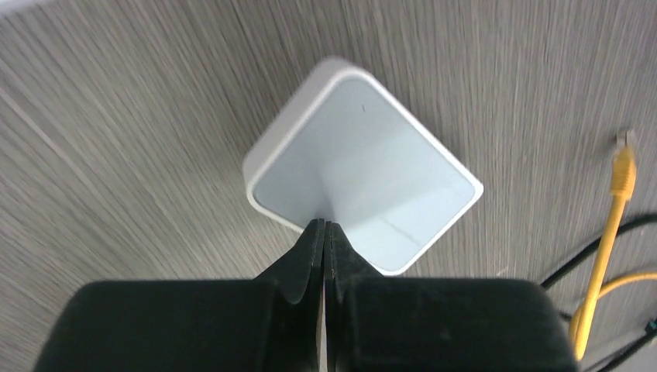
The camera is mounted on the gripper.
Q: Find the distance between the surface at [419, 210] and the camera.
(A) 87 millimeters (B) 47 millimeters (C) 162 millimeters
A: (C)
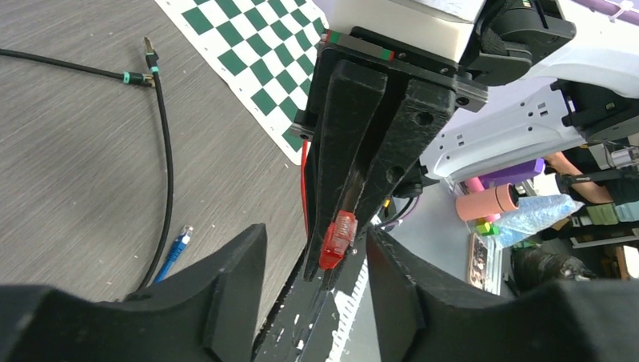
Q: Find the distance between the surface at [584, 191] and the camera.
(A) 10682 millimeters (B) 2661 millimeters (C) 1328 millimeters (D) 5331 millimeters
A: (C)
